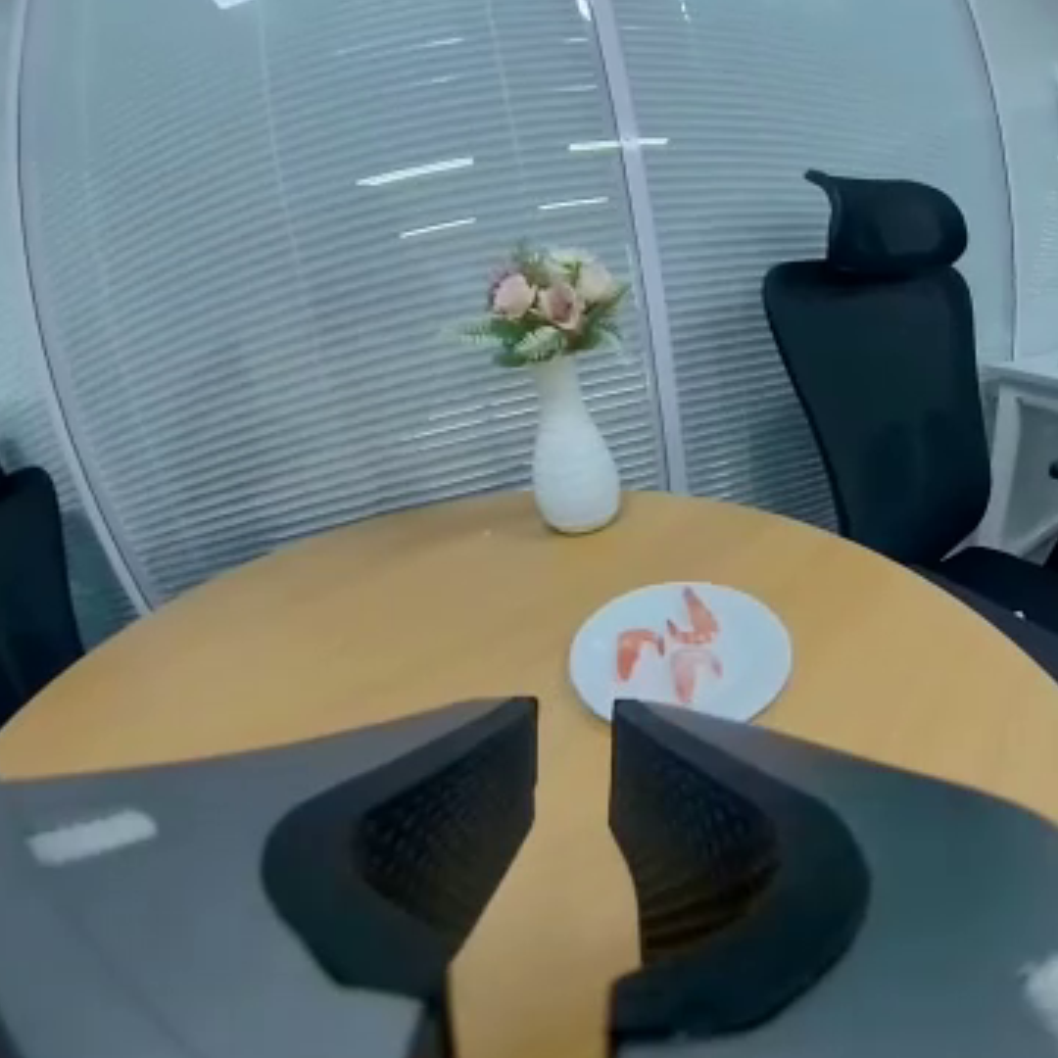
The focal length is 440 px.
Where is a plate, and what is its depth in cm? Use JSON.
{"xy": [756, 683], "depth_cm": 25.4}
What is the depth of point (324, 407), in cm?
65.7
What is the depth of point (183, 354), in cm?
57.9
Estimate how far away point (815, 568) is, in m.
0.36
